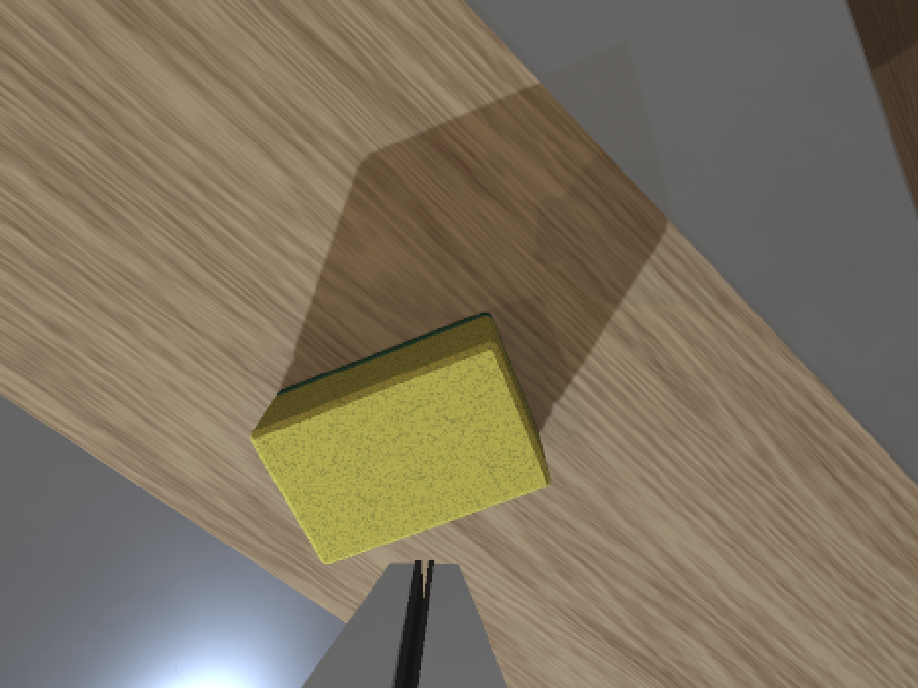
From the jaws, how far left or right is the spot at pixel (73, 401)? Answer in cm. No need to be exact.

left: 15

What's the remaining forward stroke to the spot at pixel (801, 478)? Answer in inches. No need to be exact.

6

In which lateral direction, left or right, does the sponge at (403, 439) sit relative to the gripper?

left

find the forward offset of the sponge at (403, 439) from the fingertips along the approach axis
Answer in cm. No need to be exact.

10

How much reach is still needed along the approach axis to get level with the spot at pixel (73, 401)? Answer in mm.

133

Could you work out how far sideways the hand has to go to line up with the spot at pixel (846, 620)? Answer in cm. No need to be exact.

right: 18

